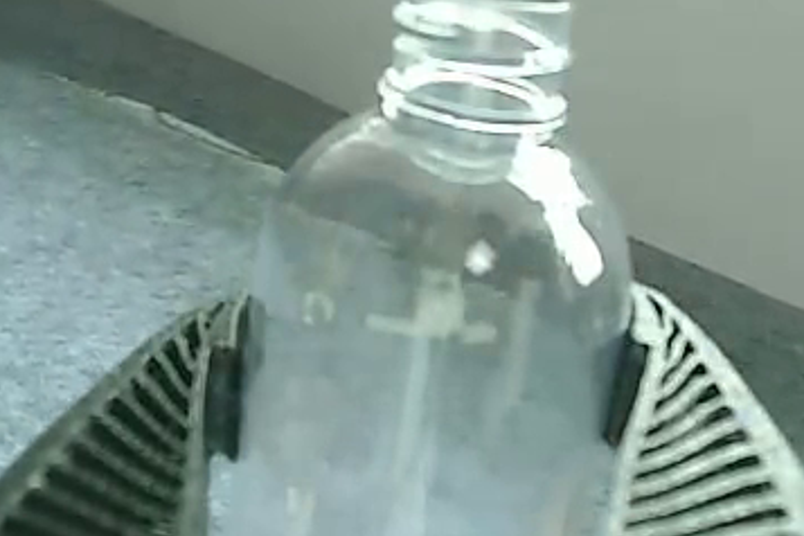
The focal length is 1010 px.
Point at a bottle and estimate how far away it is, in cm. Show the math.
Location: (444, 278)
Opposite edges: (251, 304), (617, 353)
Apparent size = √((617 − 251)² + (353 − 304)²) = 369 px
Actual size ≈ 4.2 cm
Depth = focal length × actual size / apparent size = 1010 × 4.2 / 369 = 11.5 cm
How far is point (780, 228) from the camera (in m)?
0.47
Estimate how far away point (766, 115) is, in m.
0.46
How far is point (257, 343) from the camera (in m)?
0.12
